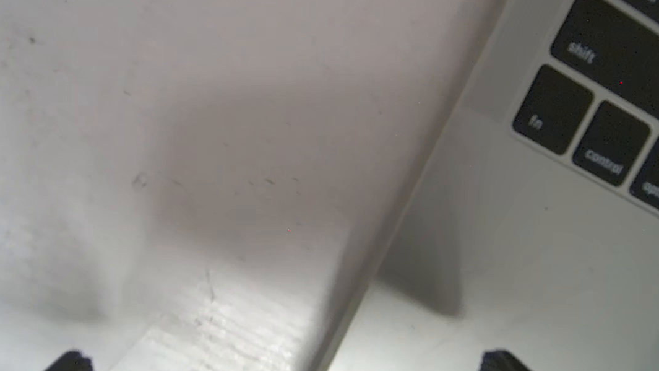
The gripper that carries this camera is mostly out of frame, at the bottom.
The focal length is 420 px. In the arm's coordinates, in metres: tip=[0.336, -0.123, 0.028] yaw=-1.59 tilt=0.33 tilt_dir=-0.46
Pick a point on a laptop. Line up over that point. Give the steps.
Laptop: pixel (644, 229)
Spot straight below the gripper: (279, 322)
Offset right in the image ~ 0.100 m
Offset up in the image ~ 0.022 m
Image right, in the arm's axes = (cos(yaw), sin(yaw)) = (cos(-1.59), sin(-1.59)) = (-0.019, -1.000)
Image up, in the arm's axes = (-sin(yaw), cos(yaw)) = (1.000, -0.019)
Move = offset right * image right + offset up * image up = 0.100 * (-0.019, -1.000) + 0.022 * (1.000, -0.019) = (0.020, -0.100) m
Goal = tip + move = (0.336, -0.123) + (0.020, -0.100) = (0.356, -0.223) m
Distance to move = sqrt(0.020**2 + (-0.100)**2) = 0.102 m
Lined up before the move (within 0.02 m)? 0.102 >= 0.02, so no
